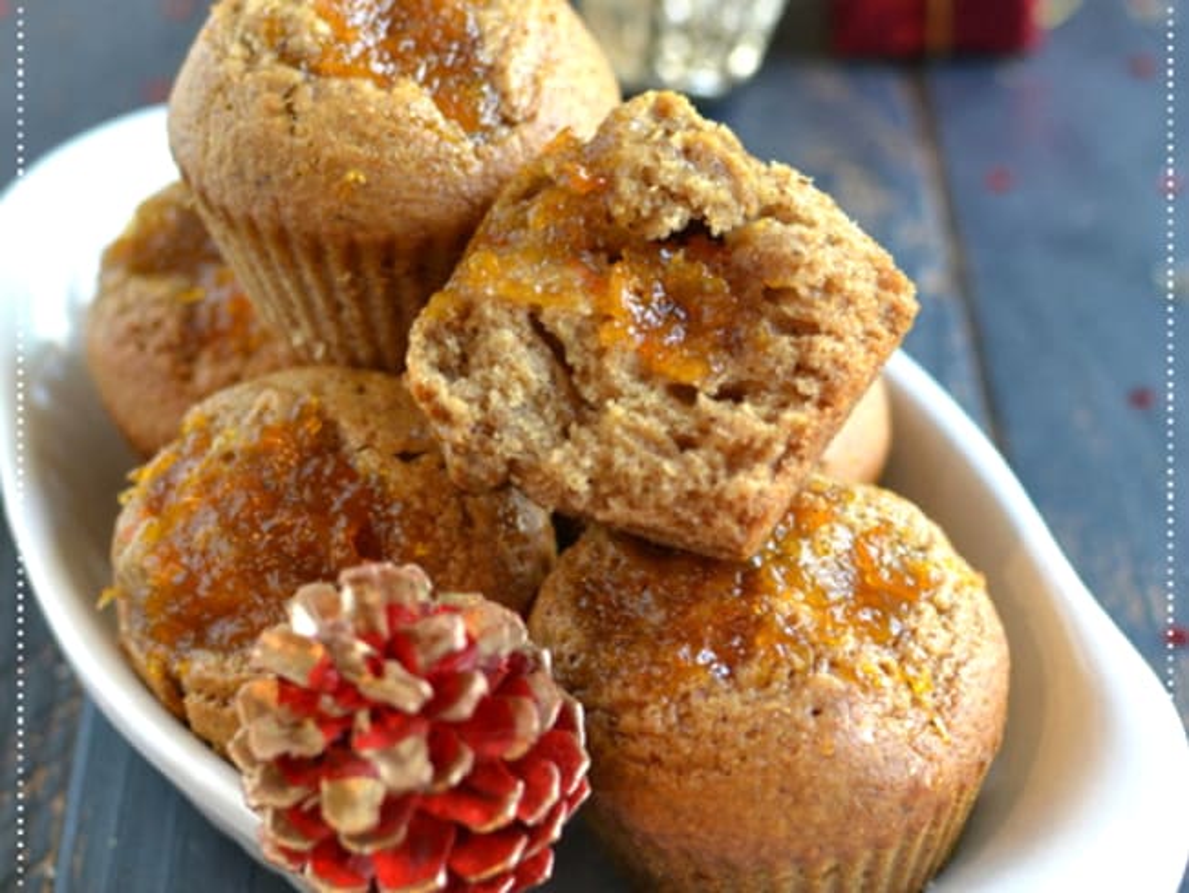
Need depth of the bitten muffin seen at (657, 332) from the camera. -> ~31.4 centimetres
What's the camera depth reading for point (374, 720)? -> ~29.3 centimetres
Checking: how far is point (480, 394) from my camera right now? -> ~31.3 centimetres
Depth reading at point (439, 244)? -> ~34.4 centimetres
